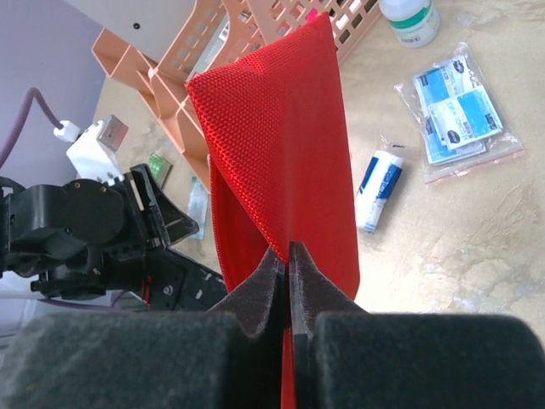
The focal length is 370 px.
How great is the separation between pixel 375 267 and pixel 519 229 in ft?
0.46

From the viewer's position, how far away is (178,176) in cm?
57.1

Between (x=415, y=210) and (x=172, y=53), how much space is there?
14.13 inches

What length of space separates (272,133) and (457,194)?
11.65 inches

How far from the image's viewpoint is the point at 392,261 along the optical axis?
14.82 inches

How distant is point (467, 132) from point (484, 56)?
8.3cm

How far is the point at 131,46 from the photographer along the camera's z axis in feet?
1.74

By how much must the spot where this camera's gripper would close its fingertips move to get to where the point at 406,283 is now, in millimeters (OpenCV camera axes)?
(129, 62, 216)

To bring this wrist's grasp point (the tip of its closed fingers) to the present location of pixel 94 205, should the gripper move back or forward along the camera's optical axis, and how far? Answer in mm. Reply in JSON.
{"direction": "forward", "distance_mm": 167}

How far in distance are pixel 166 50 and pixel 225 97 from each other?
461mm

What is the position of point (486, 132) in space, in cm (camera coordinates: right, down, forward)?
(19.8, -6.7, 33.2)

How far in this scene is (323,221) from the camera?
0.528 feet

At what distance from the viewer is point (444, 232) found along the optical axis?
1.154 ft

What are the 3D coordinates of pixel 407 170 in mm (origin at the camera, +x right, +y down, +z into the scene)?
(141, -35, 380)

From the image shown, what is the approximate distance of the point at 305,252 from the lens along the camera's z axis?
12.5cm

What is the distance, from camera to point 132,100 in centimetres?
66.3

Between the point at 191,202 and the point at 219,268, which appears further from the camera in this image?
the point at 191,202

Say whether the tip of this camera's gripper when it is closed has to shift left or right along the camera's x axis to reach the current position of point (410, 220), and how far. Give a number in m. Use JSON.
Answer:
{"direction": "right", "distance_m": 0.135}

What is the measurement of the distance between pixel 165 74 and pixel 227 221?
1.411 feet

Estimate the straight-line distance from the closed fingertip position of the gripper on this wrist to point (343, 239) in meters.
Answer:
0.05

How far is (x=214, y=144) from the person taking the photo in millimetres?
104

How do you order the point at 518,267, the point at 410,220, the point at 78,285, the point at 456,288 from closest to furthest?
the point at 518,267
the point at 456,288
the point at 410,220
the point at 78,285

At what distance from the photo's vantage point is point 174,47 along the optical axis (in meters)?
0.48

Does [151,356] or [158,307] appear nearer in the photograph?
[151,356]

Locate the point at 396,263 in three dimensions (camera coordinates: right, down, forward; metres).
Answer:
(0.128, 0.061, 0.373)

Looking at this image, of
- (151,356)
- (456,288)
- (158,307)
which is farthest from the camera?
(158,307)
